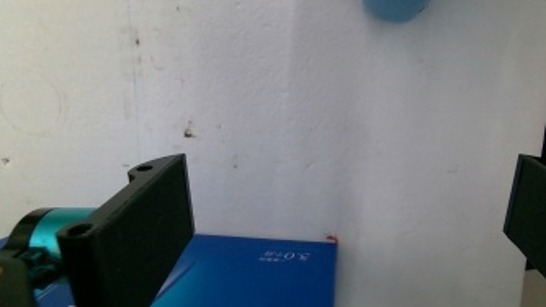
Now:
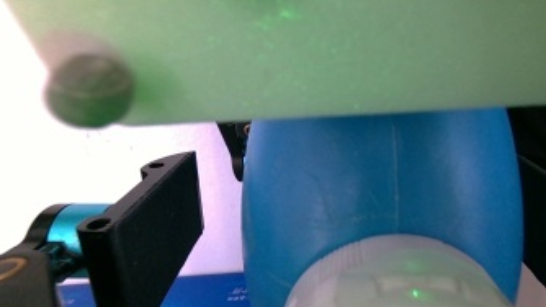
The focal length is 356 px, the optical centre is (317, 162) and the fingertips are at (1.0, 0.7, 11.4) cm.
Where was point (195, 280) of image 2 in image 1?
[217, 239]
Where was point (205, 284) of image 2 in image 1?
[229, 244]
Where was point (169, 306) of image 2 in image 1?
[188, 257]
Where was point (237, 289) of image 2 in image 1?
[270, 252]
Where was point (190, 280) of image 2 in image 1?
[211, 239]
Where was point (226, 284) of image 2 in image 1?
[255, 247]
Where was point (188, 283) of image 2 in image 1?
[209, 241]
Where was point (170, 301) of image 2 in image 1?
[190, 253]
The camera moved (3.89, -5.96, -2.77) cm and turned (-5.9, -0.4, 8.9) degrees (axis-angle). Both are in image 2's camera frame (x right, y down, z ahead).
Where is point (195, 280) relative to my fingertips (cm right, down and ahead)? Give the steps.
Match in image 1: (217, 239)
Lens distortion: small
Without the rotation = (217, 239) rotated by (5.9, 0.4, -8.9) degrees = (232, 215)
Disparity in y = 215 - 280 = -65 px
Pixels from centre = 215 - 162 = 53 px
Depth = (focal length * move down - pixels from centre * move ahead) / disparity = (356 * (-5.96) - 53 * (-2.77)) / (-65) = (-2121.76 - (-146.81)) / (-65) = -1974.95 / (-65) = 30.4 cm
Right of the camera = (x - centre x) * depth / focal length = (195 - 317) * 30.4 / 356 = -10.4 cm
Down from the camera = (y - centre y) * depth / focal length = (280 - 162) * 30.4 / 356 = 10.1 cm
From the fingertips = (right, down, depth) - fingertips = (-10.4, 10.1, 30.4) - (1.0, 0.7, 11.4) = (-11.4, 9.4, 19.0) cm
Between the fingers? no
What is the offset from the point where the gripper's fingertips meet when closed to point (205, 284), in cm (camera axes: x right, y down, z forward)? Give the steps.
Match in image 1: (229, 244)
Lens distortion: small
Without the rotation = (229, 244) rotated by (5.9, 0.4, -8.9) degrees = (244, 218)
Disparity in y = 218 - 284 = -66 px
Pixels from centre = 218 - 162 = 56 px
Depth = (focal length * move down - pixels from centre * move ahead) / disparity = (356 * (-5.96) - 56 * (-2.77)) / (-66) = (-2121.76 - (-155.12)) / (-66) = -1966.64 / (-66) = 29.8 cm
Right of the camera = (x - centre x) * depth / focal length = (205 - 317) * 29.8 / 356 = -9.4 cm
Down from the camera = (y - centre y) * depth / focal length = (284 - 162) * 29.8 / 356 = 10.2 cm
From the fingertips = (right, down, depth) - fingertips = (-9.4, 10.2, 29.8) - (1.0, 0.7, 11.4) = (-10.4, 9.5, 18.4) cm
Between the fingers? no
